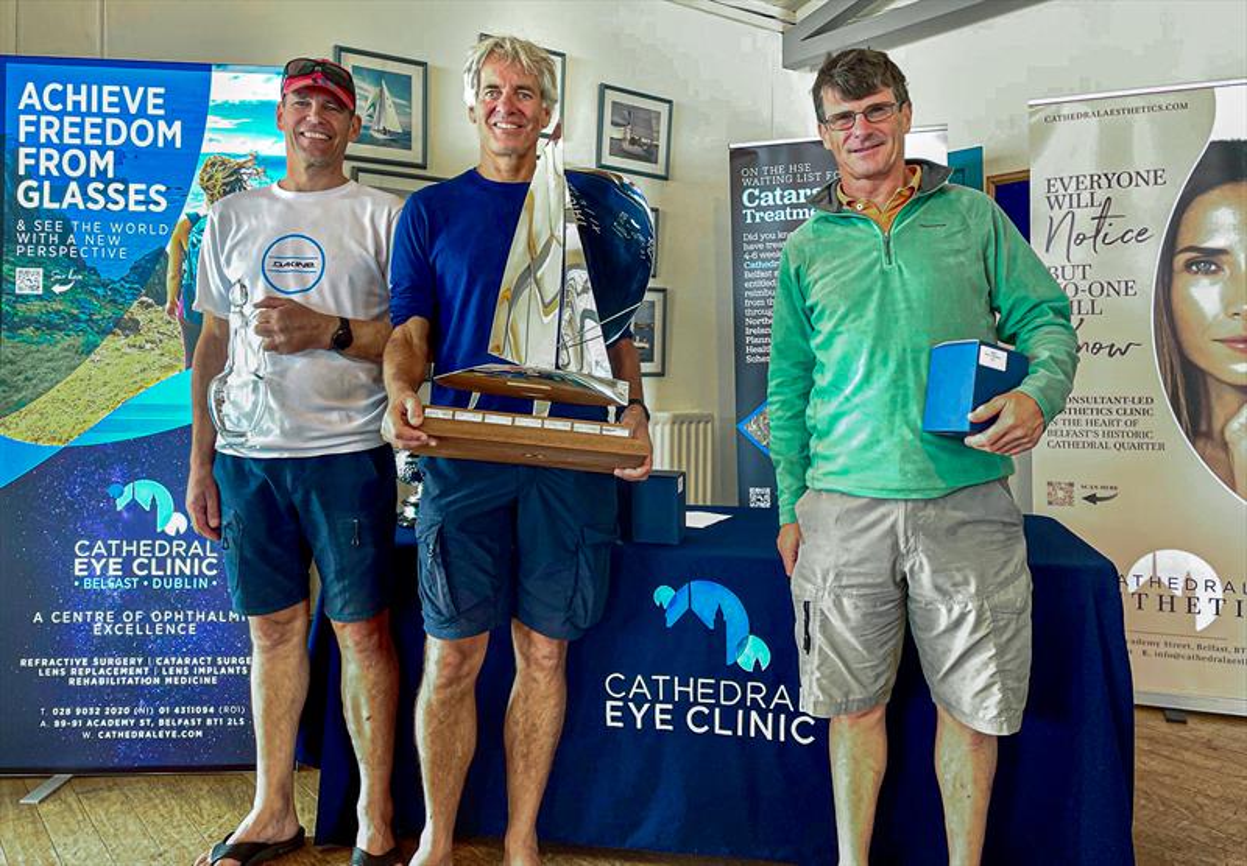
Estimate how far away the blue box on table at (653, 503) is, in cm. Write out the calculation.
Edge pixels: (654, 470), (654, 544)
Real span ~ 15.2 cm
Span in pixels = 544 - 470 = 74 px
Focal length ~ 920 px
Depth = focal length * real span / span in pixels = 920 * 15.2 / 74 = 189.0 cm
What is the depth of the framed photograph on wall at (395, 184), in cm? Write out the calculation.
Edge pixels: (350, 167), (442, 180)
Real span ~ 31.6 cm
Span in pixels = sqrt((442 - 350)**2 + (180 - 167)**2) = 93 px
Depth = focal length * real span / span in pixels = 920 * 31.6 / 93 = 312.6 cm
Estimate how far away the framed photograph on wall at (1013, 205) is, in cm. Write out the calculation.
Edge pixels: (1025, 169), (1025, 238)
Real span ~ 26.9 cm
Span in pixels = 238 - 169 = 69 px
Depth = focal length * real span / span in pixels = 920 * 26.9 / 69 = 358.7 cm
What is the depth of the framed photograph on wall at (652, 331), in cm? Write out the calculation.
Edge pixels: (651, 286), (649, 377)
Real span ~ 38.0 cm
Span in pixels = sqrt((651 - 649)**2 + (377 - 286)**2) = 91 px
Depth = focal length * real span / span in pixels = 920 * 38.0 / 91 = 384.2 cm
